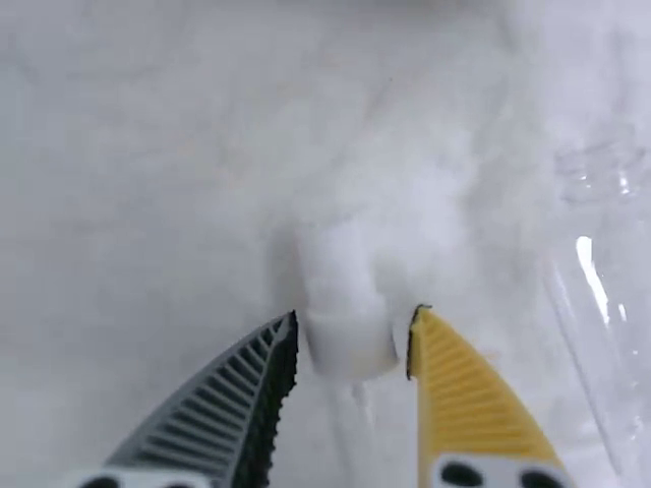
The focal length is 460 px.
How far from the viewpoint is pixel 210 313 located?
14.1cm

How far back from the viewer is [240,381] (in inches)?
3.91

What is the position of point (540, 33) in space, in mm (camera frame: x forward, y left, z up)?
(154, -72, 71)

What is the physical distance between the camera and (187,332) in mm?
140

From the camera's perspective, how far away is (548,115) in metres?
0.157

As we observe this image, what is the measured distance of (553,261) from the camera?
16.3 centimetres

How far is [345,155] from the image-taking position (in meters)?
0.145

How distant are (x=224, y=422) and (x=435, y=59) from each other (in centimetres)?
12.4

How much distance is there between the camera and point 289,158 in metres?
0.141

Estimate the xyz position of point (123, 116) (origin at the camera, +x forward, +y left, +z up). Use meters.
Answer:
(0.130, 0.057, 0.036)

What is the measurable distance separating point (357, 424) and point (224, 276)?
6.7 centimetres

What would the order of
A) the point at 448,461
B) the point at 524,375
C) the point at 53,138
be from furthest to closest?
the point at 524,375 > the point at 53,138 > the point at 448,461

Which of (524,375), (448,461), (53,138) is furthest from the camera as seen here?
(524,375)

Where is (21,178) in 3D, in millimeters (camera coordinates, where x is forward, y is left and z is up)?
(126, 83, 18)

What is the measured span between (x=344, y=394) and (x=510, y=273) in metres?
0.071

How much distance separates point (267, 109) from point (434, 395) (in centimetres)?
9.3

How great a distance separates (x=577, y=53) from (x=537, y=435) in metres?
0.133

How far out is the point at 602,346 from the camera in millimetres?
171

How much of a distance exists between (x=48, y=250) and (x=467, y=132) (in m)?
0.133

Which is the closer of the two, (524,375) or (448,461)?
(448,461)

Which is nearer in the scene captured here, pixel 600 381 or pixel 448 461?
pixel 448 461

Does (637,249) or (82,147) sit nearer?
(82,147)

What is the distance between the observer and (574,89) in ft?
0.520
